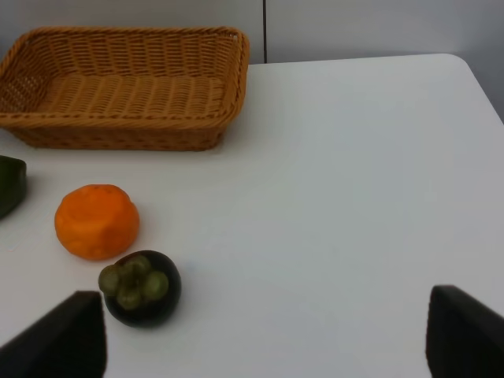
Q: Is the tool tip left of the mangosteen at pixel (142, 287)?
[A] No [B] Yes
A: A
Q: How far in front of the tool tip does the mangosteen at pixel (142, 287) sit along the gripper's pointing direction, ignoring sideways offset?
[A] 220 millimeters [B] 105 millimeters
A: A
